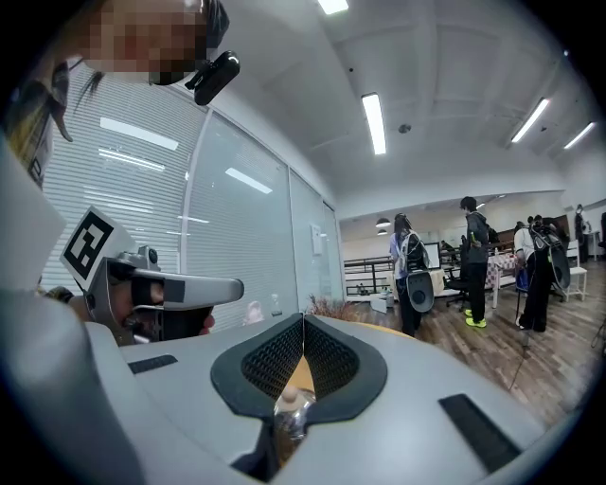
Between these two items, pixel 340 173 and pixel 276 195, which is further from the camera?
pixel 340 173

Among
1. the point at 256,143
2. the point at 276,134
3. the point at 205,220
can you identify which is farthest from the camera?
the point at 276,134

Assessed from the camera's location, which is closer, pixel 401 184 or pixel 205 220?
pixel 205 220

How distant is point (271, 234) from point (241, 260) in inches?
16.37

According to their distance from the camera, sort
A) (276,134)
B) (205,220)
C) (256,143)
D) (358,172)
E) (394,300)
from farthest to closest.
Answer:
(358,172) > (394,300) > (276,134) > (256,143) > (205,220)

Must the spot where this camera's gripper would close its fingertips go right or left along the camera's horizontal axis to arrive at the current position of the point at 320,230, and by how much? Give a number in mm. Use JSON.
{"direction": "right", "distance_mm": 286}

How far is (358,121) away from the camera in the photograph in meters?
2.180

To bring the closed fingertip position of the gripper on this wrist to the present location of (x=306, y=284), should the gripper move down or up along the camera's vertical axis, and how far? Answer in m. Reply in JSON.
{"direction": "down", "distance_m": 0.448}

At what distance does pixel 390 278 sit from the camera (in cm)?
235.0

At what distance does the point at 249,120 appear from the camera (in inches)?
46.37

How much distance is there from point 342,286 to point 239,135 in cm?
335.4

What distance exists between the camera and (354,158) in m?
3.197

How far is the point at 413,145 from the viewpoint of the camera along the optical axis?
253.8cm

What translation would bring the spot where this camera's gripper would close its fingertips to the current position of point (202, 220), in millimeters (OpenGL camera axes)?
(-610, 201, -648)

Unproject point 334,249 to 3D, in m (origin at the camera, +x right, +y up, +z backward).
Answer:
(0.660, -0.109, -3.045)

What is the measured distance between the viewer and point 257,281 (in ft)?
3.545

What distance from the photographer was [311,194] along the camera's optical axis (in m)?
2.268

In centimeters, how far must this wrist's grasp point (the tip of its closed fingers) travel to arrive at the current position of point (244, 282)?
99.2

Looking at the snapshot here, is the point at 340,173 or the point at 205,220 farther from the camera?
the point at 340,173

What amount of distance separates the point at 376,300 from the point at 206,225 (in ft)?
10.187

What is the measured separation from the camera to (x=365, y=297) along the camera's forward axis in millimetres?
3138

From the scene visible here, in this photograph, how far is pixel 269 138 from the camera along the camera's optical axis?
1.448m

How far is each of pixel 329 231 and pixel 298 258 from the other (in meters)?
1.461

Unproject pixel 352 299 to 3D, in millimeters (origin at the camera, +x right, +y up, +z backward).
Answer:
(1212, -1379, -3344)

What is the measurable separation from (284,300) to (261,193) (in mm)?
1043

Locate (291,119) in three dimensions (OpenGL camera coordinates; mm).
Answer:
(-224, 2165, -2015)

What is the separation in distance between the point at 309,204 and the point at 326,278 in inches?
50.16
